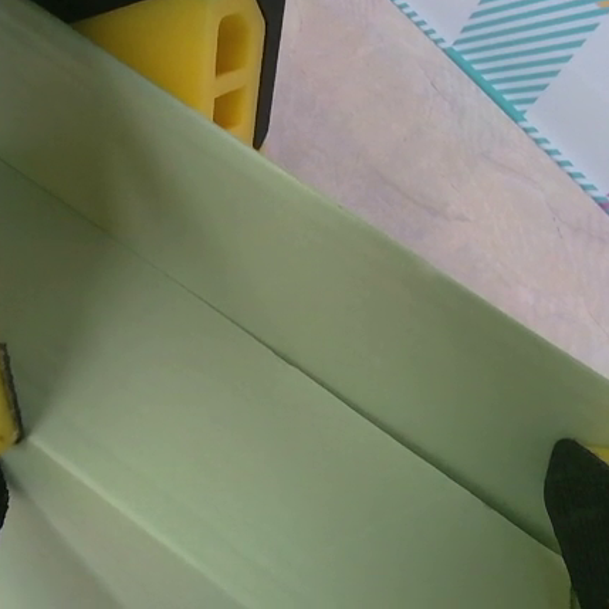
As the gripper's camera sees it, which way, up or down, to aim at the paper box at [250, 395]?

Up

